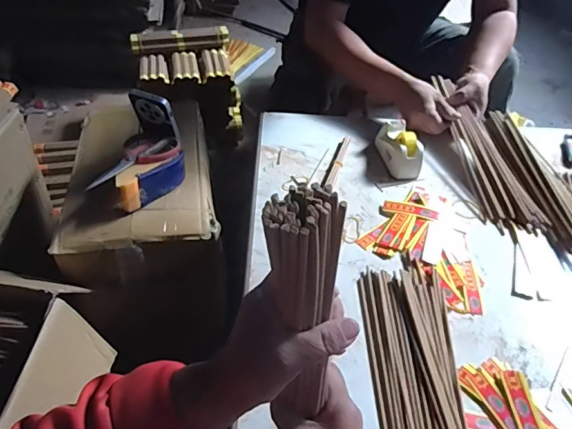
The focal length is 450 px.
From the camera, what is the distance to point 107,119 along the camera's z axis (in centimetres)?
91.1

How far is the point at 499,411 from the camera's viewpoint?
0.533 m

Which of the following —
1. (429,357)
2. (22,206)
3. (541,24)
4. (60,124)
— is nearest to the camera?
(429,357)

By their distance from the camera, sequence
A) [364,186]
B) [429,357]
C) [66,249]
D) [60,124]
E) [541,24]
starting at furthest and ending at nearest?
[541,24] > [60,124] > [364,186] > [66,249] > [429,357]

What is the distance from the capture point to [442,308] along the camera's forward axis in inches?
24.51

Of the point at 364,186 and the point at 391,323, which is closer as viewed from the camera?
the point at 391,323

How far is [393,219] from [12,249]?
2.644 ft

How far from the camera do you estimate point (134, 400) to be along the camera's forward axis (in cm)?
31.1

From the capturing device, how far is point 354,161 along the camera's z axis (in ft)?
2.800

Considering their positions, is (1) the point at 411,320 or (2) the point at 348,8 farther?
(2) the point at 348,8

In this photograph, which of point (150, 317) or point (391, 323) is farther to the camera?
point (150, 317)

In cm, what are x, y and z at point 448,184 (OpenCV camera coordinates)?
(28.7, -5.3, 82.0)

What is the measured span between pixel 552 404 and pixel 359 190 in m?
0.410

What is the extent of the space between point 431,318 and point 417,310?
0.063ft

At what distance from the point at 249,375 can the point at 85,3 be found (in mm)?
1689

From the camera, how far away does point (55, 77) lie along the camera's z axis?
1.618m

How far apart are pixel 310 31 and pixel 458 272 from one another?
0.620 metres

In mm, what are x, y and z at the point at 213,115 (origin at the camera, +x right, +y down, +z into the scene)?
(-234, -314, 1419)

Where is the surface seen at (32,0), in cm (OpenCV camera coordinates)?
(-89.7, -75.3, 153.5)

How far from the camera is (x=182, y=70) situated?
53.03 inches

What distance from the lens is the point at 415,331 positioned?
1.954 ft

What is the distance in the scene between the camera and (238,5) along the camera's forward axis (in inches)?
89.20

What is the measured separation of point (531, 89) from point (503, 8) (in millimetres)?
980
